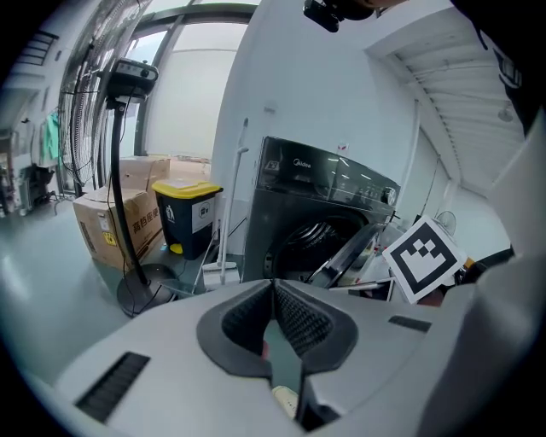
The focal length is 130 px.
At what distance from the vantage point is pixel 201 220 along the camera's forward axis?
0.893 m

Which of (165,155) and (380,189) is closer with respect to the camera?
(380,189)

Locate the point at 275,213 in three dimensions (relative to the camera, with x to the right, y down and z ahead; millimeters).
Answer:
(9, -7, 372)

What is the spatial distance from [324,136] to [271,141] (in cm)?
101.2

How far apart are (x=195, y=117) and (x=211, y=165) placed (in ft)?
2.172

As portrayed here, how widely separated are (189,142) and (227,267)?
1278 millimetres

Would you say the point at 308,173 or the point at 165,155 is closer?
the point at 308,173

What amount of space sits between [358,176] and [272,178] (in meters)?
0.270

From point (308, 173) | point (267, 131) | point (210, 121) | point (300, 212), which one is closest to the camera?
point (308, 173)

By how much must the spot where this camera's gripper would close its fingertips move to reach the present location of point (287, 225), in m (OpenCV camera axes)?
(0.038, -0.024, 0.281)

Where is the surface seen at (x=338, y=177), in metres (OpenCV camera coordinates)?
(0.192, -0.113, 0.342)

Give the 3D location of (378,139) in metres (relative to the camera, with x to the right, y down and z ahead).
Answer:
(1.203, -0.867, 1.085)

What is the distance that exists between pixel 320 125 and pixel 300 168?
0.998 m

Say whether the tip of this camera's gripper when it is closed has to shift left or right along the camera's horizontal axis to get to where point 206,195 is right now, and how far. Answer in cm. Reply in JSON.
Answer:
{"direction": "left", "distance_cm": 47.3}

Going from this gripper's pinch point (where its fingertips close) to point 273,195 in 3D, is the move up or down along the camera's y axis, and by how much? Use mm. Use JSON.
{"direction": "up", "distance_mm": 109}

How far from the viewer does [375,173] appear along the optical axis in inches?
14.03

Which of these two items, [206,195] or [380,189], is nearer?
[380,189]

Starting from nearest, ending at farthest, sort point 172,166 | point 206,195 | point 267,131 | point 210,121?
point 206,195 → point 267,131 → point 210,121 → point 172,166

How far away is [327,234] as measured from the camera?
553 millimetres

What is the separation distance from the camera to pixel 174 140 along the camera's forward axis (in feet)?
3.481

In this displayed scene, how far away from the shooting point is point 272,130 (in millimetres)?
937

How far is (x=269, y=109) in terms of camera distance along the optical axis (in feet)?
2.831

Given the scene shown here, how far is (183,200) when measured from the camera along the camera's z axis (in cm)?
70.4

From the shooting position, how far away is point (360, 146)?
1093 mm

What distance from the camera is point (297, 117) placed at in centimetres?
91.8

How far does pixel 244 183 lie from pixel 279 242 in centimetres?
73.5

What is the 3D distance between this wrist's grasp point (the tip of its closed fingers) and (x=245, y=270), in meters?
0.399
